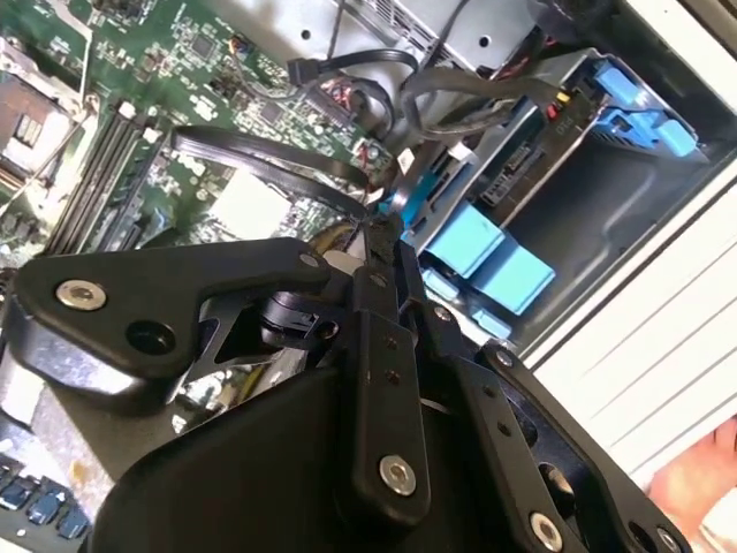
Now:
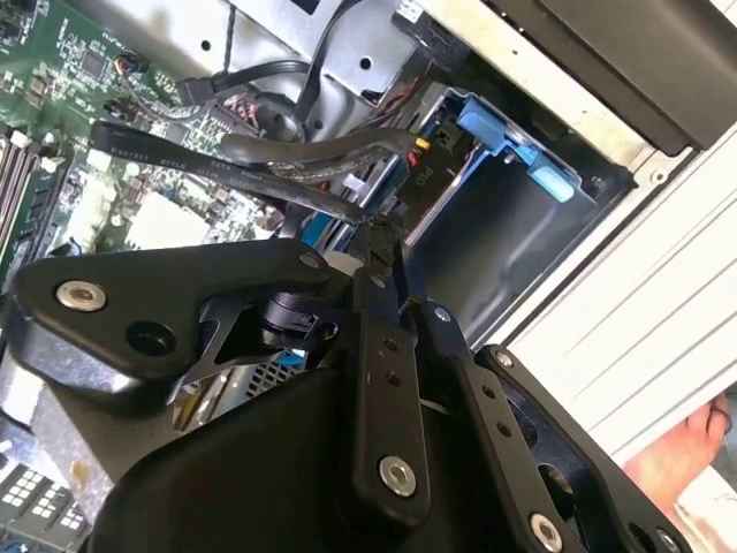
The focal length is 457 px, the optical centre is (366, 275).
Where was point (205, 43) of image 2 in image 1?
[305, 32]
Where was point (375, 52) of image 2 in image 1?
[495, 31]
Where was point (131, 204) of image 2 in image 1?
[217, 179]
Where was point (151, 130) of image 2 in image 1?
[246, 110]
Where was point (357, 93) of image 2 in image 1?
[472, 69]
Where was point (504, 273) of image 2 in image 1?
[604, 235]
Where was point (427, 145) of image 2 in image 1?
[568, 98]
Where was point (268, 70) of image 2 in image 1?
[368, 57]
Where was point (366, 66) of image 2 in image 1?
[484, 44]
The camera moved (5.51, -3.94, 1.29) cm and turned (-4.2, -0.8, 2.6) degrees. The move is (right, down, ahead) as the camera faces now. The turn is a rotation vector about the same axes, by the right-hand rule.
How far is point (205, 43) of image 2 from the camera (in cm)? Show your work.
In image 1: (305, 32)
Lens distortion: small
Without the rotation = (305, 32) rotated by (4.2, 0.8, -2.6) degrees = (297, -9)
Disparity in x = 297 - 205 = 92 px
Pixels from centre = 297 - 366 = -69 px
Depth = (focal length * move right - pixels from centre * move ahead) / disparity = (457 * 5.51 - (-69) * 1.29) / 92 = (2518.07 - (-89.01)) / 92 = 2607.08 / 92 = 28.3 cm
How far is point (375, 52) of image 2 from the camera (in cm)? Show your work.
In image 1: (495, 31)
Lens distortion: small
Without the rotation = (495, 31) rotated by (4.2, 0.8, -2.6) degrees = (495, -21)
Disparity in x = 495 - 375 = 120 px
Pixels from centre = 495 - 366 = 129 px
Depth = (focal length * move right - pixels from centre * move ahead) / disparity = (457 * 5.51 - 129 * 1.29) / 120 = (2518.07 - 166.41) / 120 = 2351.66 / 120 = 19.6 cm
